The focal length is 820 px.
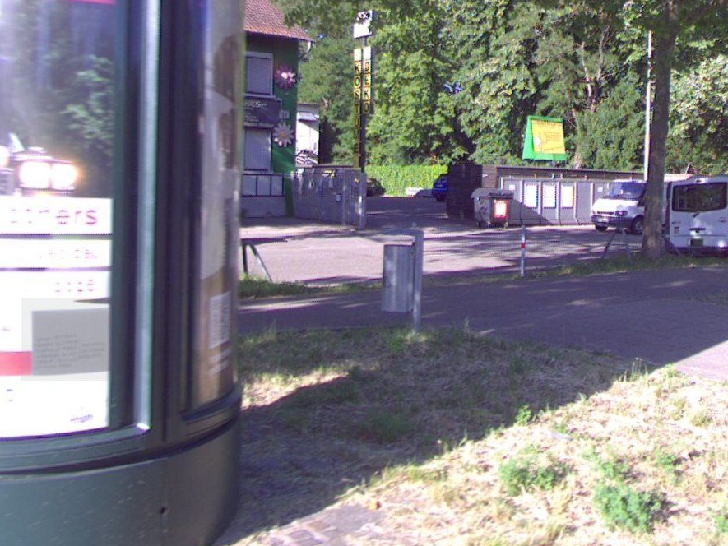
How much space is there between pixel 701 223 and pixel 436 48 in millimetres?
37611

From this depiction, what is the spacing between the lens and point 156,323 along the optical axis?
8.43 m

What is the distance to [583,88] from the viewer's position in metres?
43.6

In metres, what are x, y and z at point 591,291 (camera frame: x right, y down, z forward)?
(3.07, 0.24, 10.86)

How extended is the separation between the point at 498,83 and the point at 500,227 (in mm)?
16809

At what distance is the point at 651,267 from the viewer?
1430 centimetres

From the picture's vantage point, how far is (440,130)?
5399 centimetres

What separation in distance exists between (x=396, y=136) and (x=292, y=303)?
44478 millimetres

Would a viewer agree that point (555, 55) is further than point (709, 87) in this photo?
Yes

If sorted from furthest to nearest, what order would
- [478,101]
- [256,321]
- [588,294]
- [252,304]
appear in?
[478,101] > [588,294] > [252,304] > [256,321]

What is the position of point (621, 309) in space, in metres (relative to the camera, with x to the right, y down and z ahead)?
(2.95, 0.41, 9.24)

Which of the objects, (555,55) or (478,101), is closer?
(555,55)

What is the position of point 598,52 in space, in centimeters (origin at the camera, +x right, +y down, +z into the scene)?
(1429, -1285, 4780)

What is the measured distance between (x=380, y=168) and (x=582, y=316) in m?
48.7

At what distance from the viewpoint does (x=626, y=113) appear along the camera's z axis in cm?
3956

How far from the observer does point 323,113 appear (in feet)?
230

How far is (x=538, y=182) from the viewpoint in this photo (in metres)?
32.2

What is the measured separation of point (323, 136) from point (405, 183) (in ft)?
51.6

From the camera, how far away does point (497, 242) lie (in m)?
22.8

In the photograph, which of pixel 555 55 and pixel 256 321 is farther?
pixel 555 55

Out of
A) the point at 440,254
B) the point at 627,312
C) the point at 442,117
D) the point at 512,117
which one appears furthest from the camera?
the point at 442,117

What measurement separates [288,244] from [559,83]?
83.2ft

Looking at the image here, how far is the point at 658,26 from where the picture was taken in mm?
14408
